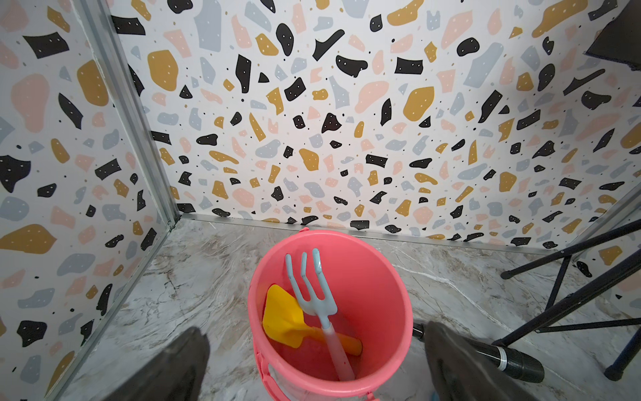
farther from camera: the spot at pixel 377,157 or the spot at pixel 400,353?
spot at pixel 377,157
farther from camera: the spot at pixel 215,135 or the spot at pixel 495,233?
spot at pixel 495,233
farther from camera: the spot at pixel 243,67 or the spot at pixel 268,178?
spot at pixel 268,178
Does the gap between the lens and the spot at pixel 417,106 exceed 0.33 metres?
Yep
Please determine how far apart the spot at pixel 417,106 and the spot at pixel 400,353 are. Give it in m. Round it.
0.42
